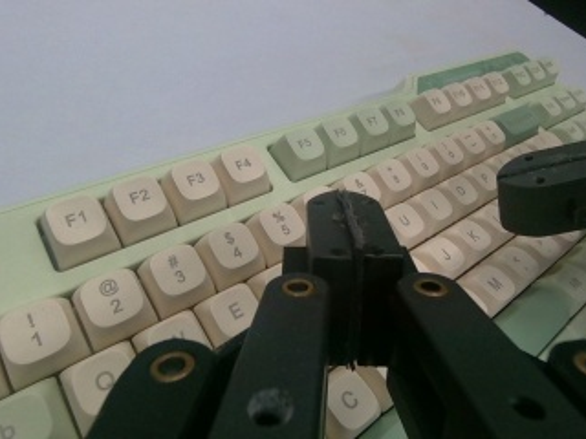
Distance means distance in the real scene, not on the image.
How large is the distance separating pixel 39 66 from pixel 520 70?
0.900 feet

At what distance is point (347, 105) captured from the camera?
249 mm

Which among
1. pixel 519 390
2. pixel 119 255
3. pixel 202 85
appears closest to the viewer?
pixel 519 390

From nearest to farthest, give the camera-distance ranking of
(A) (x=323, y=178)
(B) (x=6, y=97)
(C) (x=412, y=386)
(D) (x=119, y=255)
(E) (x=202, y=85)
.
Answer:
(C) (x=412, y=386) → (D) (x=119, y=255) → (A) (x=323, y=178) → (B) (x=6, y=97) → (E) (x=202, y=85)

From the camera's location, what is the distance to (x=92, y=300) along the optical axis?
106mm

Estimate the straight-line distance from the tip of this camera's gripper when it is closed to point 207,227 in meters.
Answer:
0.046

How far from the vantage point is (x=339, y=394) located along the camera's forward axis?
11.1 centimetres

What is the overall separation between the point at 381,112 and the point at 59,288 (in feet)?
0.481

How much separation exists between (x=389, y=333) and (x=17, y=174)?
0.543ft

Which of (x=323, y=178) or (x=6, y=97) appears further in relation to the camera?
(x=6, y=97)

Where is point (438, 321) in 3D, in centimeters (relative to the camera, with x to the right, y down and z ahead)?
(2.3, 1.6, 6.3)

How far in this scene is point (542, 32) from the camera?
404mm

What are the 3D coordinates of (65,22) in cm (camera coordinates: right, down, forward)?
(-13.4, -11.6, 23.3)

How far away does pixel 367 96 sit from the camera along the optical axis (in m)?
0.261

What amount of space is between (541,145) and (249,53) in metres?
0.181

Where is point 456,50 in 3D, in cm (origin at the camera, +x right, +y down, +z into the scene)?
(13.9, -14.3, 33.2)

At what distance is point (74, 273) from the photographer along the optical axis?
116mm

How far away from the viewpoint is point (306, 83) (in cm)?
25.3

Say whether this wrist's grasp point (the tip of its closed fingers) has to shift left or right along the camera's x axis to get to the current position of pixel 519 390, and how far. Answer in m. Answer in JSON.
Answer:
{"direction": "right", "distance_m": 0.016}

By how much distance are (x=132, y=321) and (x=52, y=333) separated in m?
0.019

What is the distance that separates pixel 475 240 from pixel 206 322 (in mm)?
110

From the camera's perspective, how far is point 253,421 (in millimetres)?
47

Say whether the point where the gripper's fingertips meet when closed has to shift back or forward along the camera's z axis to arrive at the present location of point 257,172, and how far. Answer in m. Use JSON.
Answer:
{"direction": "forward", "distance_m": 0.033}

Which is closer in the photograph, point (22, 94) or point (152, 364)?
point (152, 364)

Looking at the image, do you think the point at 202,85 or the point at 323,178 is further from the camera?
the point at 202,85

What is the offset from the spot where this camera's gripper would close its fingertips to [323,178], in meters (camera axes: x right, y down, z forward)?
(0.001, -0.019, 0.050)

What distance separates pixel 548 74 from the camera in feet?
0.833
